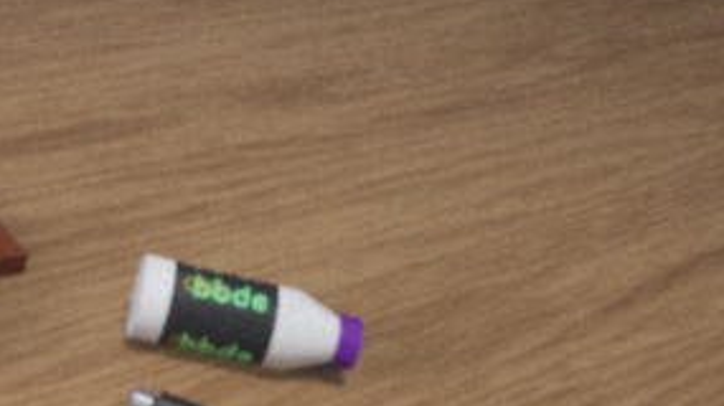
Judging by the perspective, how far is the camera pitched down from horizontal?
About 26 degrees
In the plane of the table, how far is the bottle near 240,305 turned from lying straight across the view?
About 5 degrees
